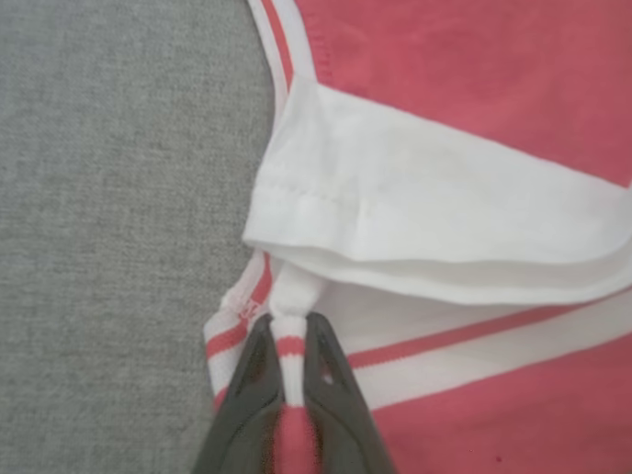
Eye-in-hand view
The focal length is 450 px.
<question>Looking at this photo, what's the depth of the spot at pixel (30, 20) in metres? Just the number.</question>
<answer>0.130</answer>
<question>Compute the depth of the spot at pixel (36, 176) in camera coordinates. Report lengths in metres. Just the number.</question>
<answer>0.105</answer>
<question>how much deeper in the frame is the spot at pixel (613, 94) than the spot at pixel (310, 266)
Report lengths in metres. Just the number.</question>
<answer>0.063</answer>
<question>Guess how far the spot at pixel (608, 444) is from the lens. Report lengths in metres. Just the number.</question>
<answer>0.102</answer>
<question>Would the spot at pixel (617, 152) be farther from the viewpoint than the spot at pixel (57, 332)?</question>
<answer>yes</answer>
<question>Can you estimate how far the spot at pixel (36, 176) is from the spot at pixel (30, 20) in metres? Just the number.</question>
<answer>0.057</answer>
